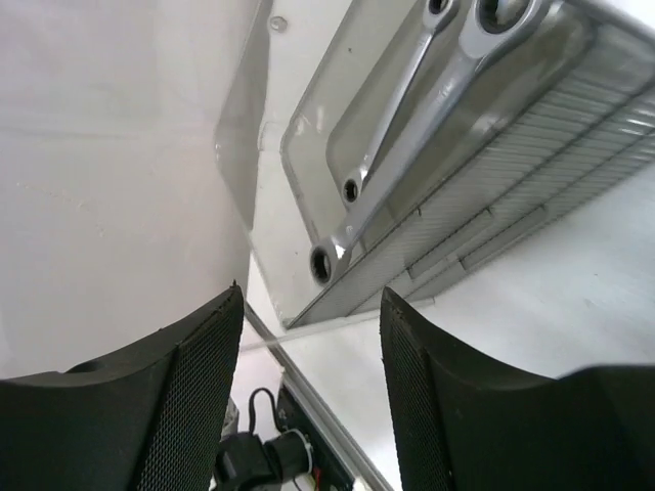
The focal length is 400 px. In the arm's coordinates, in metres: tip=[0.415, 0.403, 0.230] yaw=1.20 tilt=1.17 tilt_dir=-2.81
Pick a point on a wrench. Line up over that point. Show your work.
Wrench: at (487, 40)
Where the gripper would land: (584, 259)
Gap right in the picture ≈ 0.037 m, ignoring height (the point only appears left of the landing spot because of the viewpoint)
Gap up in the picture ≈ 0.090 m
Picture right, in the arm's axes = (cos(yaw), sin(yaw)) = (cos(1.20), sin(1.20)) = (0.362, 0.932)
Picture up, in the arm's axes = (-sin(yaw), cos(yaw)) = (-0.932, 0.362)
Move = gap right * picture right + gap up * picture up = 0.037 * (0.362, 0.932) + 0.090 * (-0.932, 0.362) = (-0.070, 0.067) m
Goal = tip + move = (0.415, 0.403) + (-0.070, 0.067) = (0.345, 0.470) m
Length of the move = sqrt((-0.070)^2 + 0.067^2) = 0.097 m
Lined up before moving (within 0.02 m)? 0.097 >= 0.02, so no
